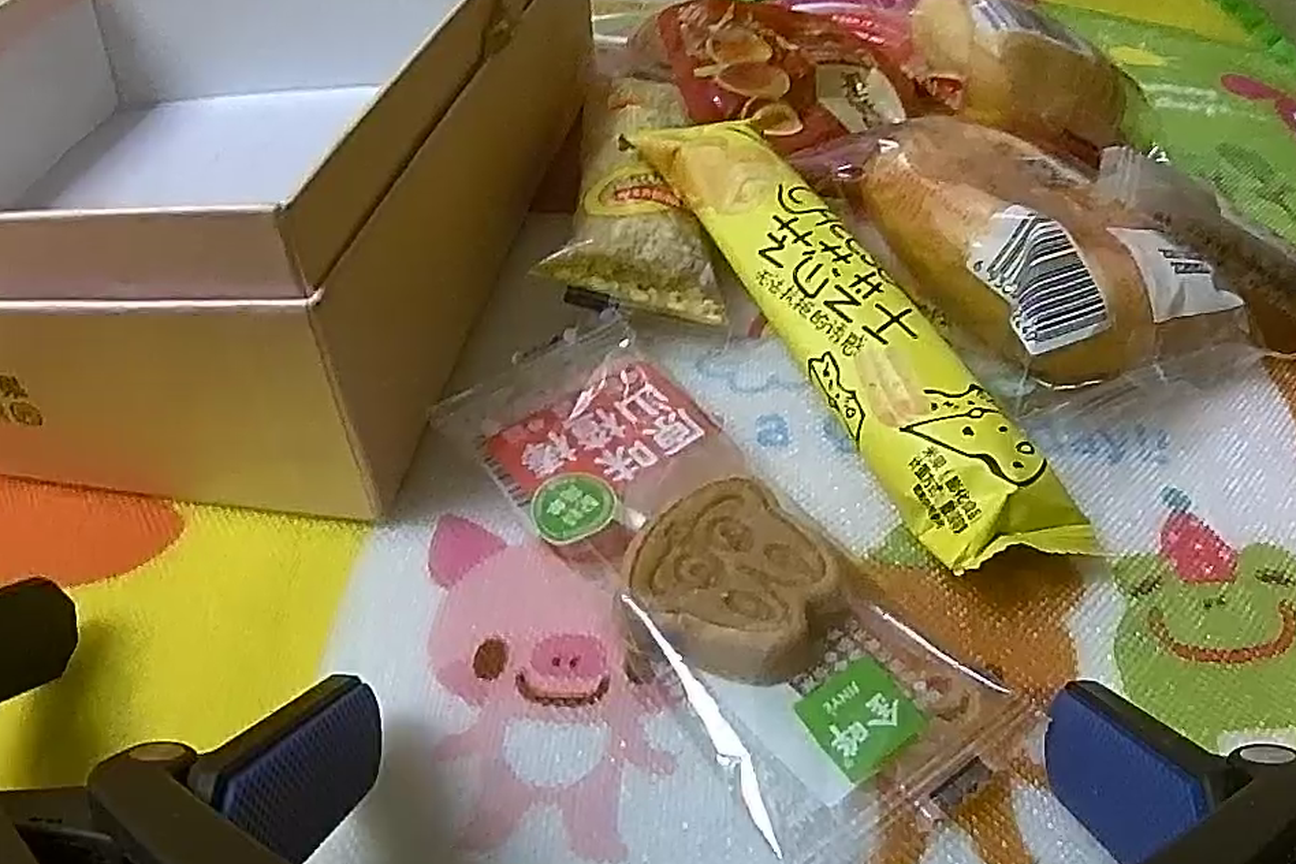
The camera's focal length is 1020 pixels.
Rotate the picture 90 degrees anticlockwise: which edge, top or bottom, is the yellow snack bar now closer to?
top

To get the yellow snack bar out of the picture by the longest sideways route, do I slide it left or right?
left

